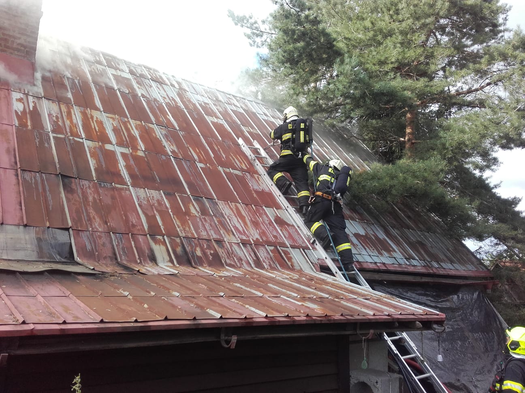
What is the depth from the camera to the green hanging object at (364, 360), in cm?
504.3
